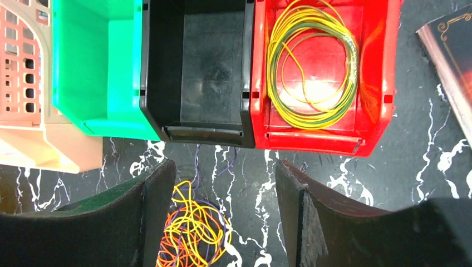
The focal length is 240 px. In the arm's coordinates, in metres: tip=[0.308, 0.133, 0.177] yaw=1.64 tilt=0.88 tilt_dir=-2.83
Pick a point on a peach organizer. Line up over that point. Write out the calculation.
Peach organizer: at (43, 152)
Going straight down, the gripper lands at: (259, 148)
Offset right in the picture ≈ -0.332 m
Offset up in the picture ≈ -0.012 m
Picture right, in the arm's axes = (cos(yaw), sin(yaw)) = (cos(1.64), sin(1.64)) = (-0.069, 0.998)
Picture up, in the arm's axes = (-sin(yaw), cos(yaw)) = (-0.998, -0.069)
Move = offset right * picture right + offset up * picture up = -0.332 * (-0.069, 0.998) + (-0.012) * (-0.998, -0.069) = (0.035, -0.331) m
Target = tip + move = (0.308, 0.133) + (0.035, -0.331) = (0.343, -0.198) m
Length of the move = sqrt(0.035^2 + (-0.331)^2) = 0.333 m
Lined up already (within 0.02 m)? 0.333 >= 0.02, so no
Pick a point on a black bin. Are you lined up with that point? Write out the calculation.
Black bin: at (197, 30)
Going straight down, the gripper lands at: (259, 148)
Offset right in the picture ≈ -0.089 m
Offset up in the picture ≈ 0.152 m
Picture right, in the arm's axes = (cos(yaw), sin(yaw)) = (cos(1.64), sin(1.64)) = (-0.069, 0.998)
Picture up, in the arm's axes = (-sin(yaw), cos(yaw)) = (-0.998, -0.069)
Move = offset right * picture right + offset up * picture up = -0.089 * (-0.069, 0.998) + 0.152 * (-0.998, -0.069) = (-0.146, -0.099) m
Target = tip + move = (0.308, 0.133) + (-0.146, -0.099) = (0.162, 0.034) m
Length of the move = sqrt((-0.146)^2 + (-0.099)^2) = 0.176 m
Lined up (within 0.02 m)? 0.176 >= 0.02, so no
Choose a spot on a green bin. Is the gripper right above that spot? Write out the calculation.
Green bin: at (97, 26)
Going straight down, the gripper lands at: (259, 148)
Offset right in the picture ≈ -0.226 m
Offset up in the picture ≈ 0.165 m
Picture right, in the arm's axes = (cos(yaw), sin(yaw)) = (cos(1.64), sin(1.64)) = (-0.069, 0.998)
Picture up, in the arm's axes = (-sin(yaw), cos(yaw)) = (-0.998, -0.069)
Move = offset right * picture right + offset up * picture up = -0.226 * (-0.069, 0.998) + 0.165 * (-0.998, -0.069) = (-0.149, -0.237) m
Target = tip + move = (0.308, 0.133) + (-0.149, -0.237) = (0.159, -0.104) m
Length of the move = sqrt((-0.149)^2 + (-0.237)^2) = 0.280 m
Lined up (within 0.02 m)? 0.280 >= 0.02, so no
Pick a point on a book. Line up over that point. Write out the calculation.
Book: at (445, 34)
Going straight down, the gripper lands at: (259, 148)
Offset right in the picture ≈ 0.183 m
Offset up in the picture ≈ 0.117 m
Picture right, in the arm's axes = (cos(yaw), sin(yaw)) = (cos(1.64), sin(1.64)) = (-0.069, 0.998)
Picture up, in the arm's axes = (-sin(yaw), cos(yaw)) = (-0.998, -0.069)
Move = offset right * picture right + offset up * picture up = 0.183 * (-0.069, 0.998) + 0.117 * (-0.998, -0.069) = (-0.129, 0.175) m
Target = tip + move = (0.308, 0.133) + (-0.129, 0.175) = (0.179, 0.308) m
Length of the move = sqrt((-0.129)^2 + 0.175^2) = 0.217 m
Lined up already (within 0.02 m)? 0.217 >= 0.02, so no
